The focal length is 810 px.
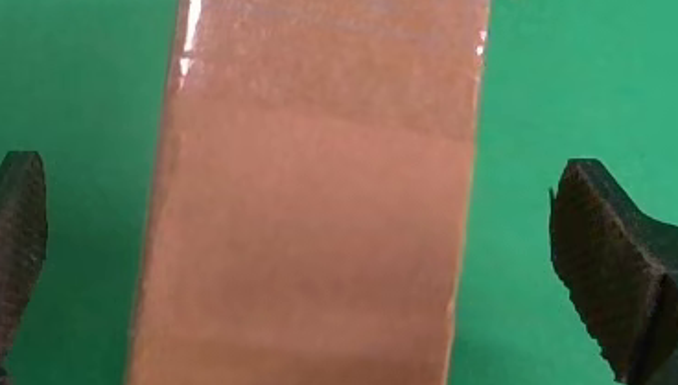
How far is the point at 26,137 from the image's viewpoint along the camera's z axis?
1.057 ft

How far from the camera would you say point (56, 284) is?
32.1 cm

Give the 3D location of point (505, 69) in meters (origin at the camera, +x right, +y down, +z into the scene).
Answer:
(0.071, -0.054, 0.353)

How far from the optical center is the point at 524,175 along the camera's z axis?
0.351m

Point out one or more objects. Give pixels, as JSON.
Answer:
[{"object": "cardboard box", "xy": [334, 128]}]

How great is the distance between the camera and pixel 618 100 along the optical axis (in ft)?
1.171

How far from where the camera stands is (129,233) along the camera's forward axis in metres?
0.324

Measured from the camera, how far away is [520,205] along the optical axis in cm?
35.0

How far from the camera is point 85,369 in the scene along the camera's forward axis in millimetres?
322

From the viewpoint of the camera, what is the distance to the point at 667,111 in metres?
0.359

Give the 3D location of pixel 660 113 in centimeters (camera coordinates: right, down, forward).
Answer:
(13.6, -3.5, 35.8)
